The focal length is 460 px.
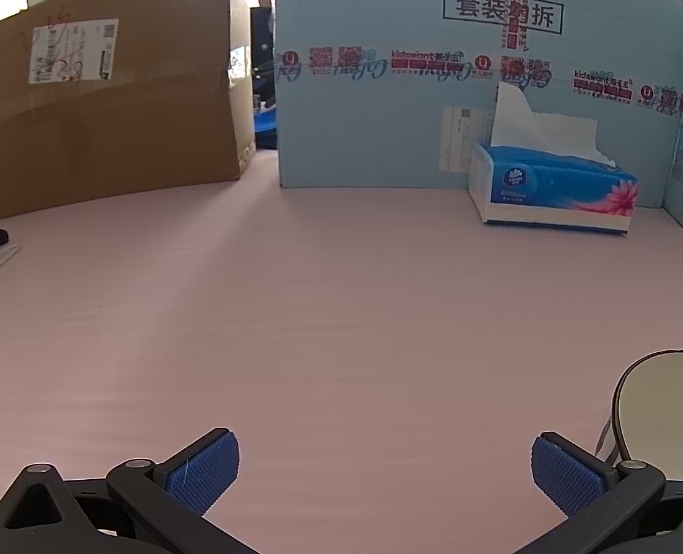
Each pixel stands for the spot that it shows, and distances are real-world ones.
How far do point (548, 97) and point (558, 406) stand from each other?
1.236 feet

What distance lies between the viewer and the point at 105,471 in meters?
0.19

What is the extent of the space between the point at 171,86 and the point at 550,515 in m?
0.56

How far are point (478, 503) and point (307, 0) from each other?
47.5cm

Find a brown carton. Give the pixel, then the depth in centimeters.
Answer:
(101, 110), 50.0 centimeters

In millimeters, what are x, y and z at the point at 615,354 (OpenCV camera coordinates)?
(172, 45, 249)

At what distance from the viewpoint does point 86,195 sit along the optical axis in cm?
55.8

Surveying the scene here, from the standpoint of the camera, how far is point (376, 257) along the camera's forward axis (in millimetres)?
367

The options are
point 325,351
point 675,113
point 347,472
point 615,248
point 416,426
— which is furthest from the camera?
point 675,113

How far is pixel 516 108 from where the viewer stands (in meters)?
0.42

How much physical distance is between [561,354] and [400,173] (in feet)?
1.02

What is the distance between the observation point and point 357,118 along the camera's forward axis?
19.00 inches

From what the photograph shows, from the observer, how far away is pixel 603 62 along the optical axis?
418 millimetres

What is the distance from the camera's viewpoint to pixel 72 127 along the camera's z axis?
0.51m

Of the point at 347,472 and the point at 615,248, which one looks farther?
the point at 615,248

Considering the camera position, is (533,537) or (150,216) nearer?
(533,537)

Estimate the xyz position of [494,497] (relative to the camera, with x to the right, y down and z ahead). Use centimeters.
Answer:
(6.4, 9.3, 17.1)

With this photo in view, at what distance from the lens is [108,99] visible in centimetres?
49.4
